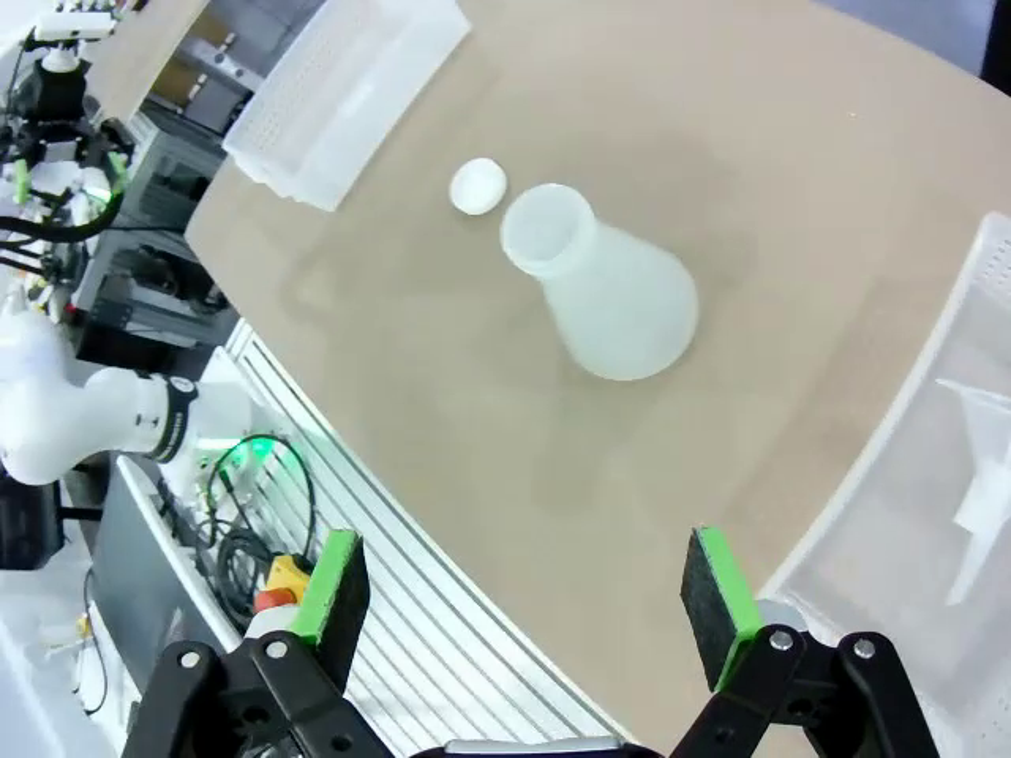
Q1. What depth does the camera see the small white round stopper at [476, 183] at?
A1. About 50.6 cm

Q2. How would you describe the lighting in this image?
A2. Bright and fairly even

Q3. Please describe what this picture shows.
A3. An open gripper with green-edged fingers is positioned above a tan table holding a translucent flask-shaped container, a small white round object and plastic bins, with a white robot arm and cables visible to the left.

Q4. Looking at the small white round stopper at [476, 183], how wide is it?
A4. About 5.5 cm

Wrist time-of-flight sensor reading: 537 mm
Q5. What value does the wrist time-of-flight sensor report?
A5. 537 mm

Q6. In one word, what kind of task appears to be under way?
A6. Manipulation

